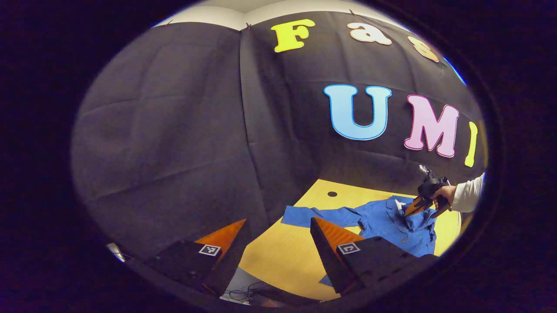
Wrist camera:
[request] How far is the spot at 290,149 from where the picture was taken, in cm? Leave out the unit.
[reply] 85.8
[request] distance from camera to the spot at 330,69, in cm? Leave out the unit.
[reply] 50.9
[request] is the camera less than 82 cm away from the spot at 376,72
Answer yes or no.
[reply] yes
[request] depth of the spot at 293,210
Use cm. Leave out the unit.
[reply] 58.3
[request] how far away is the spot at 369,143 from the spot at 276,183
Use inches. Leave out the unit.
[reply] 25.0
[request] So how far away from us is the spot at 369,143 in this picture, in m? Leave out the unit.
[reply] 0.567
